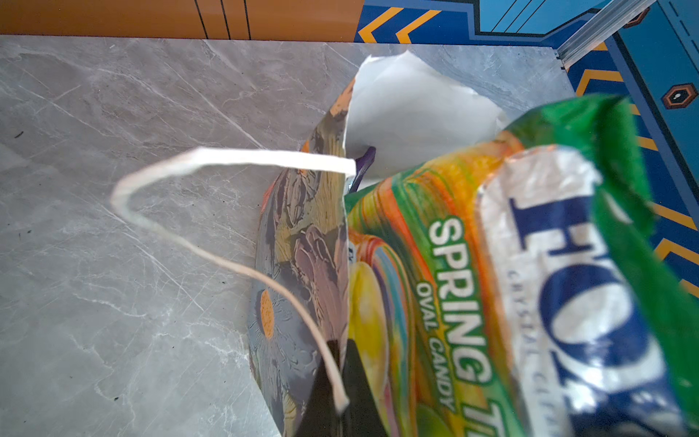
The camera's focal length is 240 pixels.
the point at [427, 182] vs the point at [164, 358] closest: The point at [427, 182]
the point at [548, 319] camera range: 6.2 centimeters
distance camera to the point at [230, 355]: 31.5 centimeters
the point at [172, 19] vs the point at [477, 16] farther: The point at [477, 16]
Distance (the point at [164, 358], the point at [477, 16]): 77.4 centimeters
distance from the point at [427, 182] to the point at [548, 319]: 4.7 centimeters
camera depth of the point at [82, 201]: 32.1 centimeters
